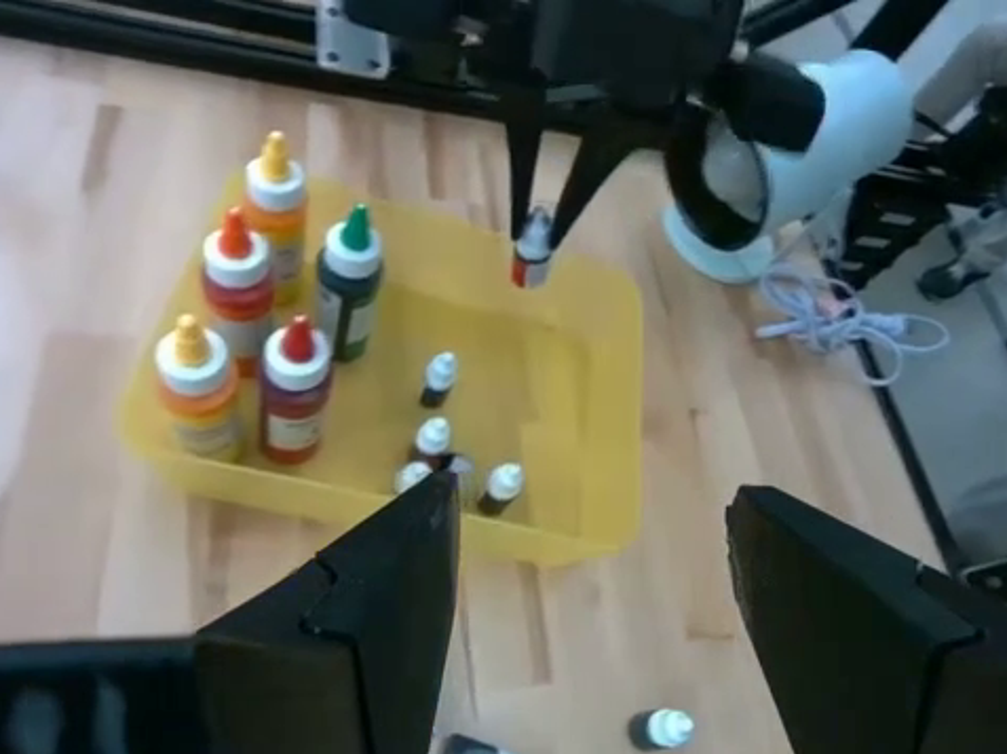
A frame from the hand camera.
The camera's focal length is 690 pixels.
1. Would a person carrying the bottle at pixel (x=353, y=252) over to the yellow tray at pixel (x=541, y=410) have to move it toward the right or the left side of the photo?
Right
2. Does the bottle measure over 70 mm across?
No
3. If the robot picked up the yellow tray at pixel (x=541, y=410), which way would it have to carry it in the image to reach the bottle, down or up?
Up
